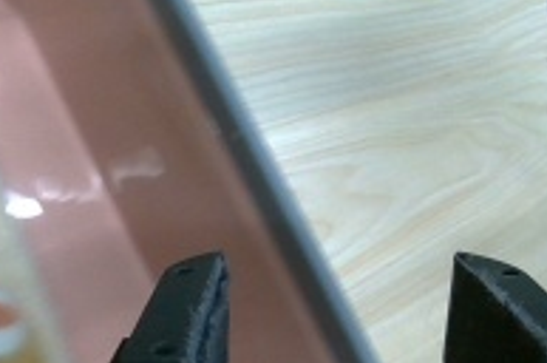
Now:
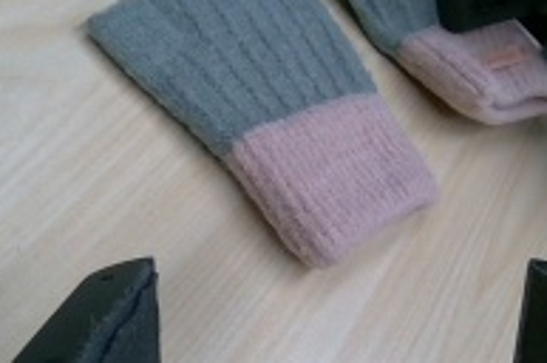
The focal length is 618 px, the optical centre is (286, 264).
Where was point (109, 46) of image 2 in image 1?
out of view
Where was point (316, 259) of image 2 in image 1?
out of view
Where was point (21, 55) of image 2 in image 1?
[531, 117]
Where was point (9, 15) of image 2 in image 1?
[528, 96]
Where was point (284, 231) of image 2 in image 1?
out of view
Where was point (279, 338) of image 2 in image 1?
out of view
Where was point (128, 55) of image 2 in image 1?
out of view
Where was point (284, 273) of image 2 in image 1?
out of view
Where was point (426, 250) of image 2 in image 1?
out of view
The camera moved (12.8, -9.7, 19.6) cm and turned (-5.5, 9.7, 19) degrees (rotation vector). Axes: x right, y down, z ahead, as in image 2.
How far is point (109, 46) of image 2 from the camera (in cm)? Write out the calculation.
Same point in image 1: out of view, so can't triangulate
Depth by eye ≈ 20.6 cm
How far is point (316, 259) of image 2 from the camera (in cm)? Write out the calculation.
Same point in image 1: out of view, so can't triangulate
Depth by eye ≈ 20.0 cm
